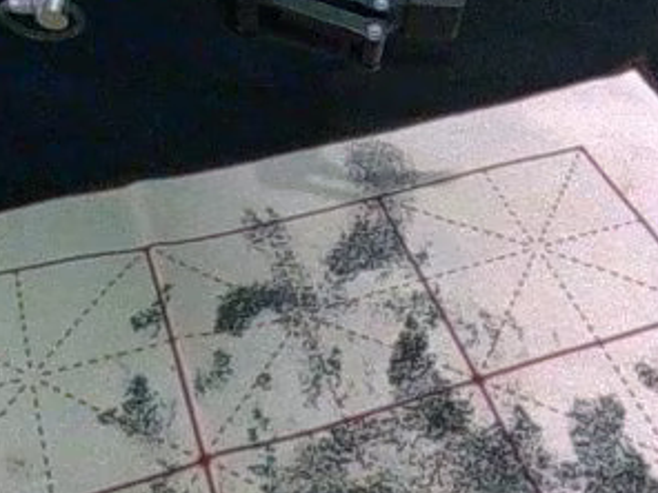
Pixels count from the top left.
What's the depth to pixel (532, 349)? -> 12.3 inches
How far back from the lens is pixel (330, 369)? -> 12.2 inches
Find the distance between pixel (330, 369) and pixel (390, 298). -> 1.6 inches
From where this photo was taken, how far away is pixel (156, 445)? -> 11.4 inches
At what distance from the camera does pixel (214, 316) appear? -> 12.9 inches
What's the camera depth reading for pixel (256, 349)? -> 12.5 inches
